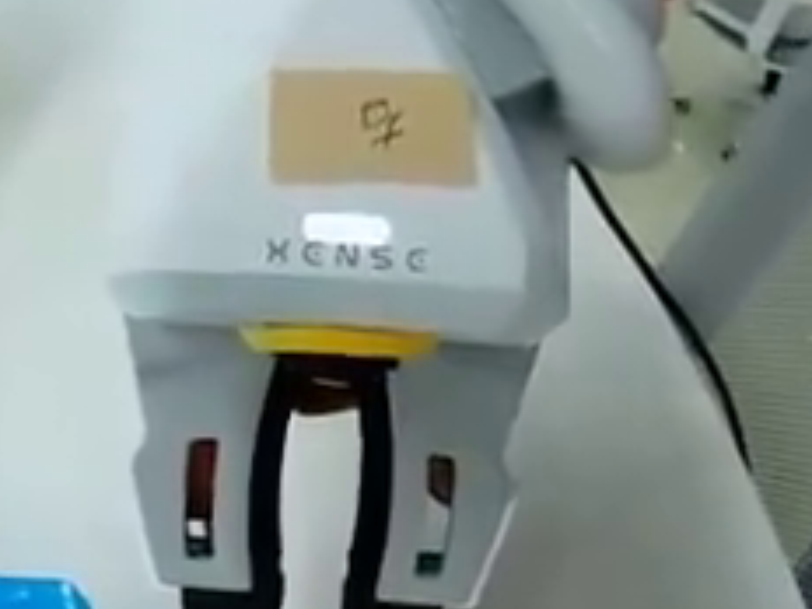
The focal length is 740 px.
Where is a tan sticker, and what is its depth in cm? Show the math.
Position in the image: (341, 127)
Endpoints: (271, 129), (474, 129)
Apparent size = 474 - 271 = 203 px
Real size ≈ 2.5 cm
Distance from the camera = focal length * real size / apparent size = 740 * 2.5 / 203 = 9.1 cm
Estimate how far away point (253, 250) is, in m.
0.09
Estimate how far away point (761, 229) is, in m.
0.30
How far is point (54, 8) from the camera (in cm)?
75.2
